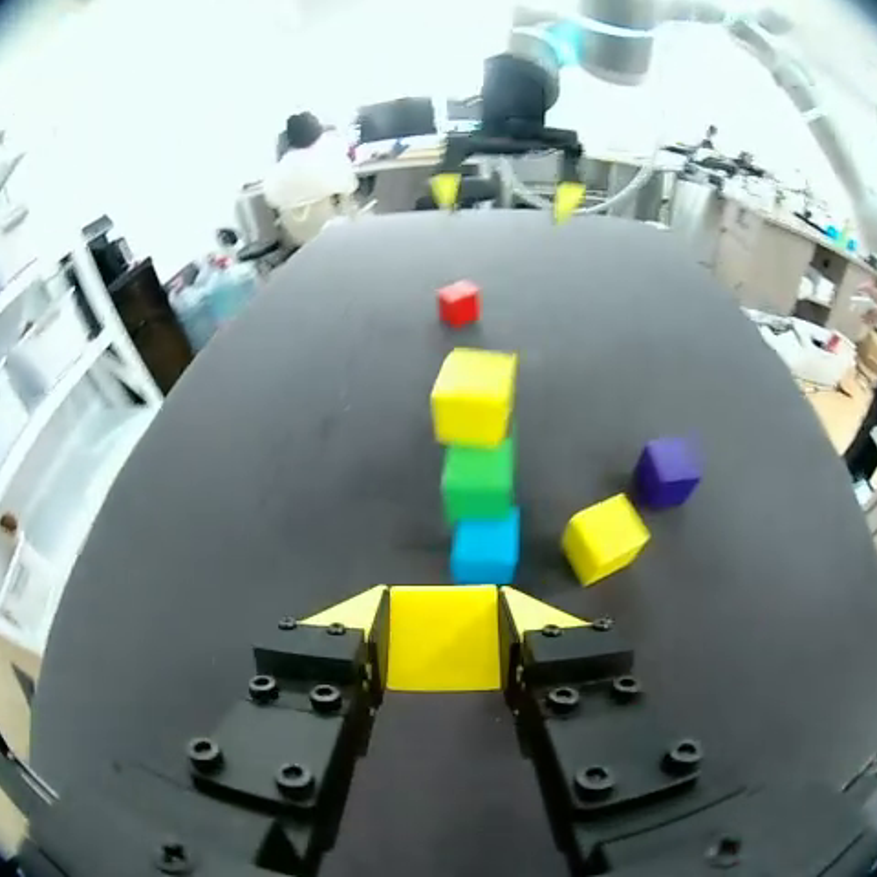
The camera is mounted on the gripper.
Suppose the purple cube at pixel x=667, y=475 and a cup placed at the exact middle of the image trade positions. Which way does the purple cube at pixel x=667, y=475 travel, right or left?
Answer: left
Sliding the camera sideways to centre the purple cube at pixel x=667, y=475, which way should it move, left or right?
Answer: right
If a function returns true when its first argument is farther from the camera, does `check(the purple cube at pixel x=667, y=475, the red cube at pixel x=458, y=299)` return true?
Answer: no
Which of the yellow cube at pixel x=471, y=396 or the red cube at pixel x=458, y=299 would a ball rolled straight from the camera at constant speed hit first, if aimed at each in turn?
Answer: the yellow cube
